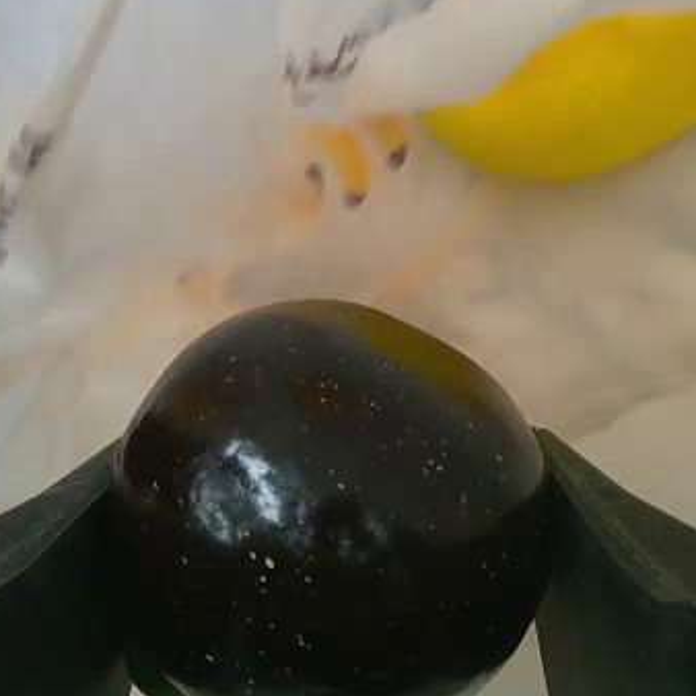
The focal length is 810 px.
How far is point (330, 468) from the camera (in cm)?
10.2
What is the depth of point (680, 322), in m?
0.229
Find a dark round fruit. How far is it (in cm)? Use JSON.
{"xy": [336, 503], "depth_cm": 10.0}
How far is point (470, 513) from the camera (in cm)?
10.6
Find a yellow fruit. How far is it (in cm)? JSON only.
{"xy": [620, 85], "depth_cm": 21.4}
